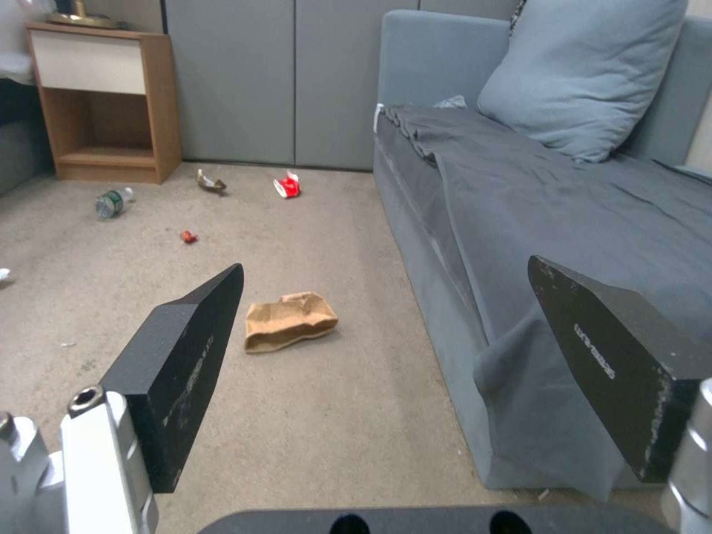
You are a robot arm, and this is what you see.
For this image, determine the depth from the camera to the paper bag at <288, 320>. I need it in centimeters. Somewhere near 84.2 cm.
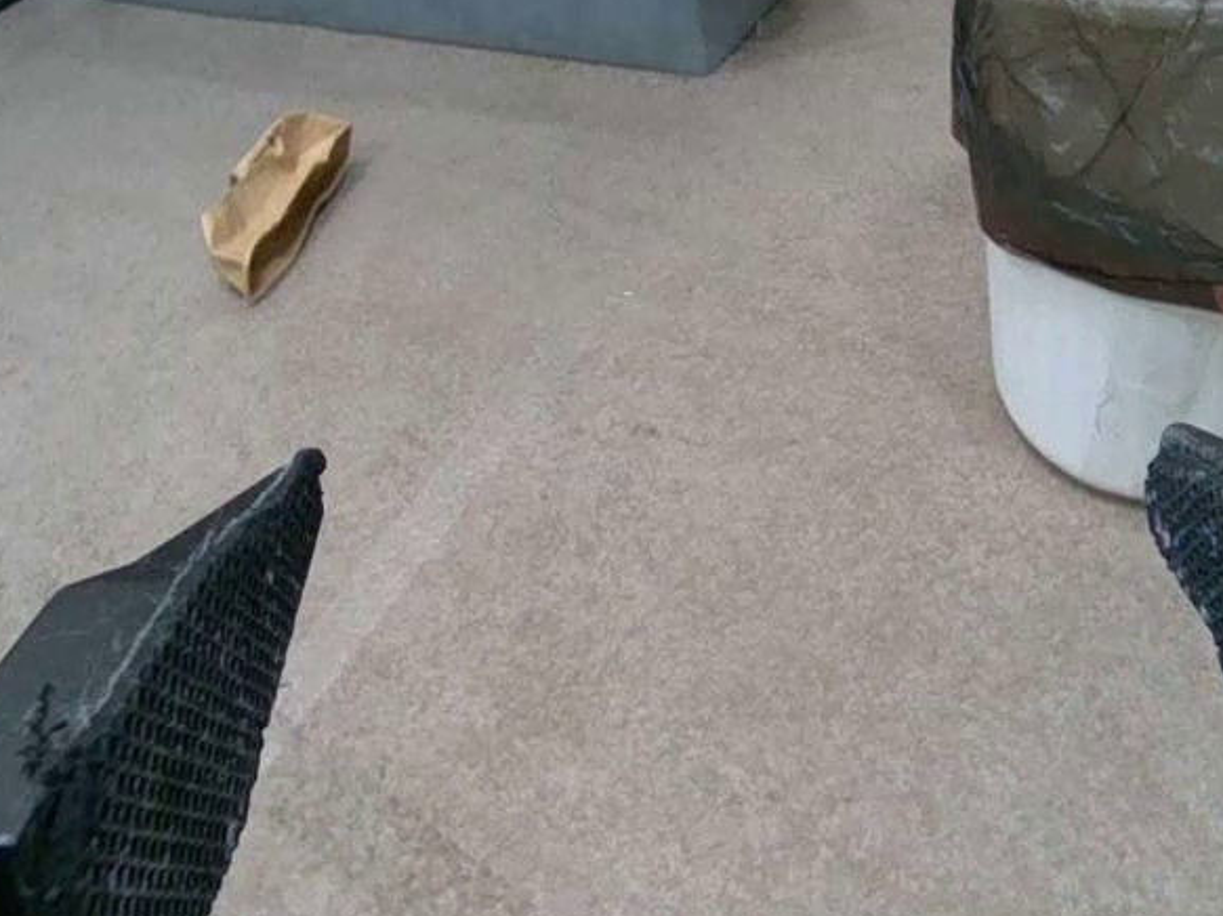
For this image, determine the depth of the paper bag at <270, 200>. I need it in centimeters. Somewhere near 106.2 cm.
